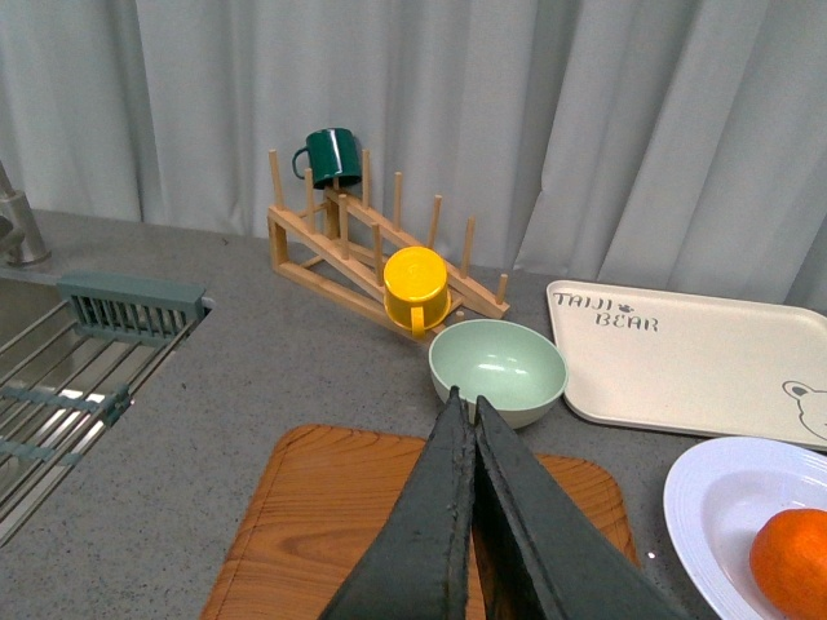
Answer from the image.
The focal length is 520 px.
Q: The wooden board @ 331,483, the plate @ 728,483: which is nearer to the fingertips?
A: The wooden board is the closer one.
Q: what's the forward distance to the orange from the fingertips along the gripper's pointing direction
[millimetres]
A: Estimated 140 millimetres.
Q: Which way should I jog the tool to line it up with the orange, left or right?
A: Right, no doubt.
